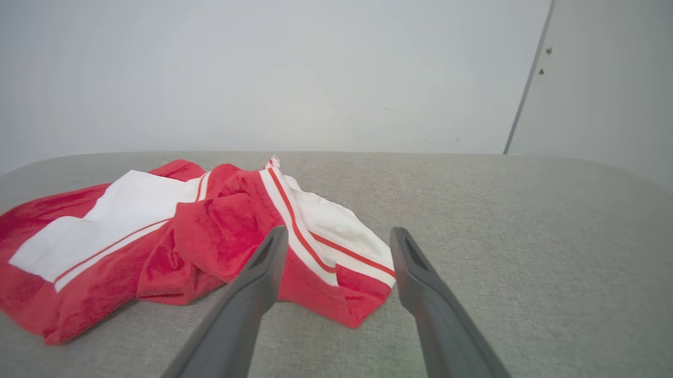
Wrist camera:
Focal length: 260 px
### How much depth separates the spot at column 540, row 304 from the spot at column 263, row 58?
31.8 cm

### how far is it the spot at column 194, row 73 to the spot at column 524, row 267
60.5 cm

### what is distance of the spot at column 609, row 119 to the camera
50.2 cm

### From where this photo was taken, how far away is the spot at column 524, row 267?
19.5 cm

